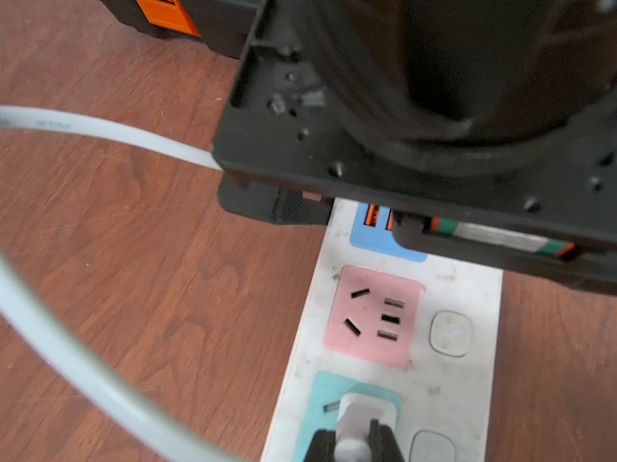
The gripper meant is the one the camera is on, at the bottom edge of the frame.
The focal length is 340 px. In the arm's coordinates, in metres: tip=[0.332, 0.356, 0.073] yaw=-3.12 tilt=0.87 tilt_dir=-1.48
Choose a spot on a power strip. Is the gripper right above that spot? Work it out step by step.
Power strip: at (436, 386)
Where the gripper would land: (360, 451)
Offset right in the picture ≈ 0.026 m
Offset up in the picture ≈ 0.018 m
Picture right, in the arm's axes = (cos(yaw), sin(yaw)) = (cos(-3.12), sin(-3.12)) = (-1.000, -0.022)
Picture up, in the arm's axes = (-sin(yaw), cos(yaw)) = (0.022, -1.000)
Move = offset right × picture right + offset up × picture up = 0.026 × (-1.000, -0.022) + 0.018 × (0.022, -1.000) = (-0.026, -0.019) m
Goal = tip + move = (0.332, 0.356) + (-0.026, -0.019) = (0.306, 0.337) m
Distance to move = √((-0.026)² + (-0.019)²) = 0.032 m
Lined up (within 0.02 m)? 0.032 ≥ 0.02, so no
